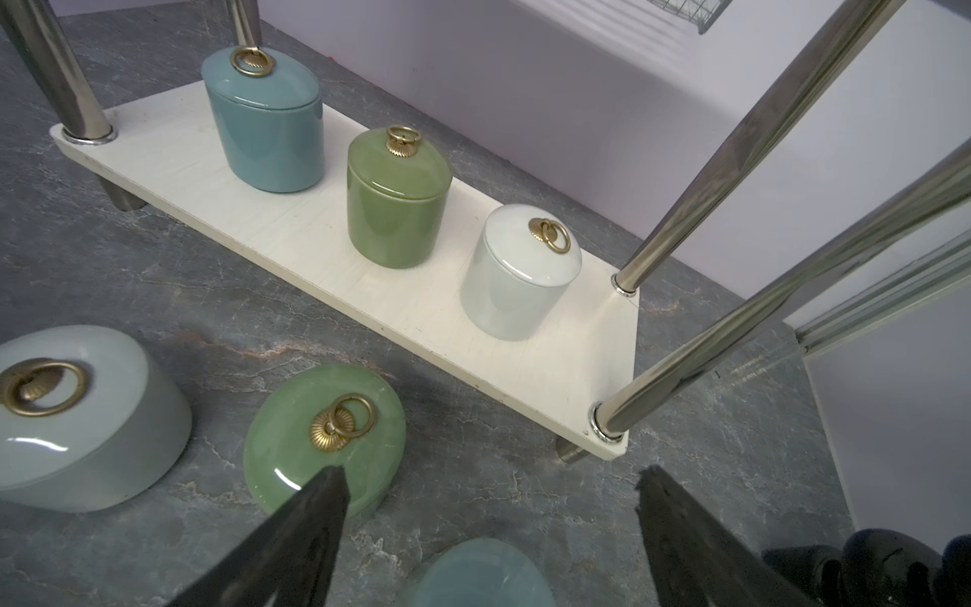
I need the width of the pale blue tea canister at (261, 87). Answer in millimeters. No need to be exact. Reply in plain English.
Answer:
To fit around the pale blue tea canister at (261, 87), the fingers should spread 77 mm.
